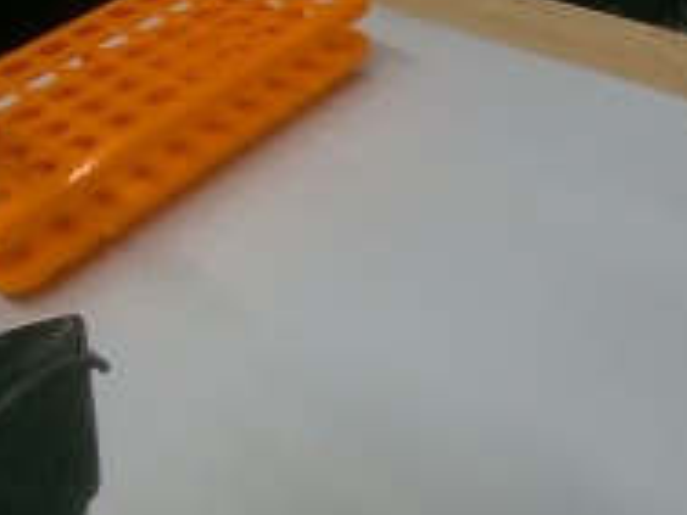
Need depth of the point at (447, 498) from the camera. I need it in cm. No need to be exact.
25
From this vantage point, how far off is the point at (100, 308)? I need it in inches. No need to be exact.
13
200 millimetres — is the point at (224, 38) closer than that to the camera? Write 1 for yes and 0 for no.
0
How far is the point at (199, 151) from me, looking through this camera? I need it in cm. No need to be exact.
38
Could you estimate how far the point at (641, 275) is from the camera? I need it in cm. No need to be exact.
31
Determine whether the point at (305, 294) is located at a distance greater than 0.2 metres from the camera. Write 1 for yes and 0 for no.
1
